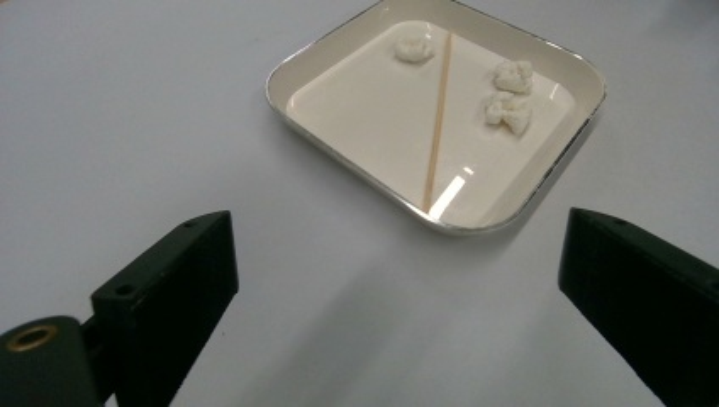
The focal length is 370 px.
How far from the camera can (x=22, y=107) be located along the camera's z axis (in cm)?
21.5

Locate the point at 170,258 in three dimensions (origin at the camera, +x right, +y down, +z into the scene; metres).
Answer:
(-0.036, 0.010, 0.069)

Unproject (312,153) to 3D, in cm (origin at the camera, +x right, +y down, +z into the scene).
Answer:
(-2.5, -2.7, 19.8)

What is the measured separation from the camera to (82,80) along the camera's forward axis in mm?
229

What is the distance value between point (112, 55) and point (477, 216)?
253mm

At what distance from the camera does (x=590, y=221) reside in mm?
82

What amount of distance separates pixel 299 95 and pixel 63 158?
0.131 m

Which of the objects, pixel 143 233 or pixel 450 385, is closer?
pixel 450 385

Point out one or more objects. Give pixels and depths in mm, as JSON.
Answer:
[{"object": "thin wooden stick", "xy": [438, 122], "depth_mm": 209}]

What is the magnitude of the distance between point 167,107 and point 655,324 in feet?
0.783

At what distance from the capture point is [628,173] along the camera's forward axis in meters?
0.193

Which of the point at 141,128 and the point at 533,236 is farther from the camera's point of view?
the point at 141,128

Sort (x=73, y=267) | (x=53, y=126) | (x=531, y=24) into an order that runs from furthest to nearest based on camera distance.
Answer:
1. (x=531, y=24)
2. (x=53, y=126)
3. (x=73, y=267)

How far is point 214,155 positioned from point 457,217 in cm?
13.0

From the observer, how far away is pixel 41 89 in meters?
0.224

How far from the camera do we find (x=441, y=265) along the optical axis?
0.164m

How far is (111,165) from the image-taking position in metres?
0.193

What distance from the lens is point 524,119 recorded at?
0.197 metres
